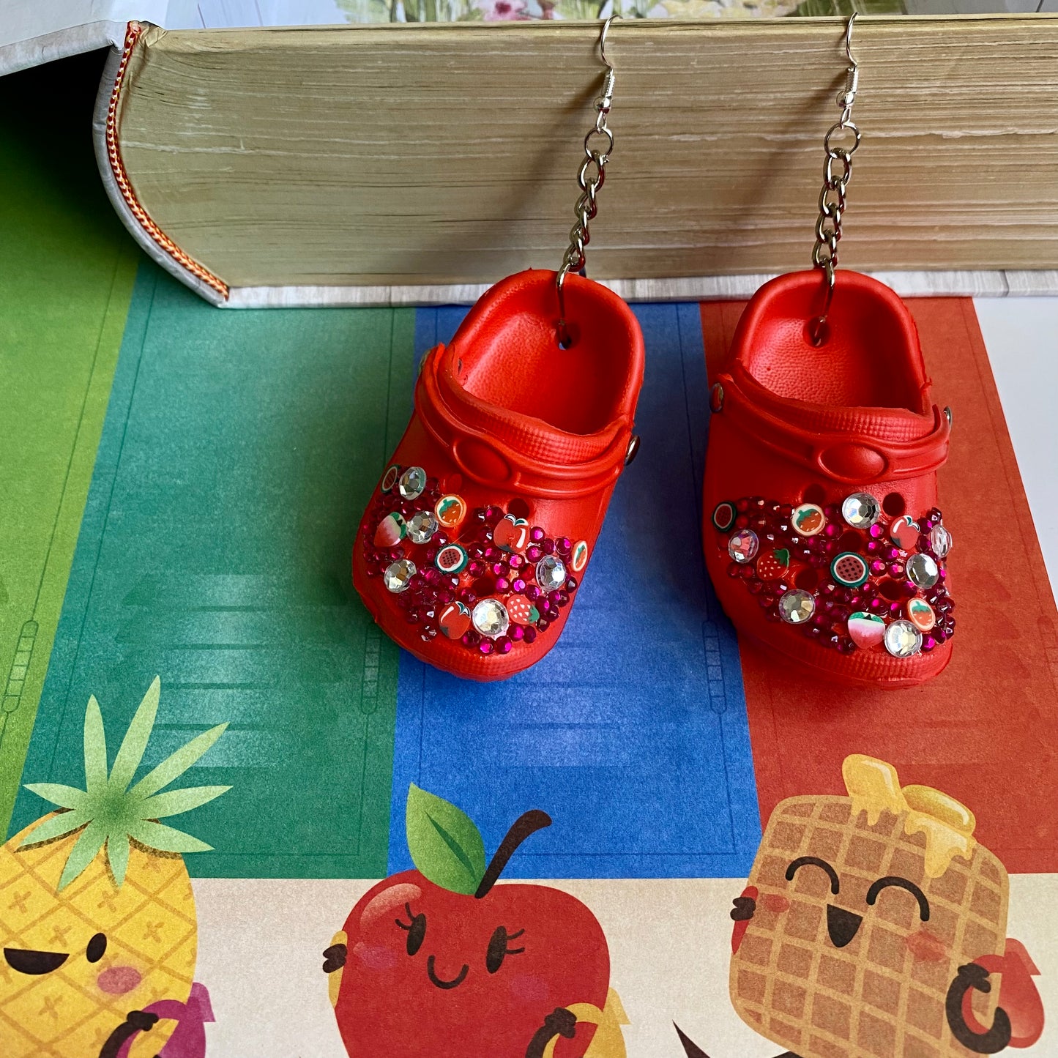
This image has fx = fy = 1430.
width of the red croc shoe earring at (829, 465)?
3.6 cm.
Check the length of the silver chain at (836, 185).
5.2 cm.
how long the croc heel strap at (832, 444) is?
3.5 cm.
Please tell me how long the red croc shoe earring at (829, 465) is.
9.9 cm.
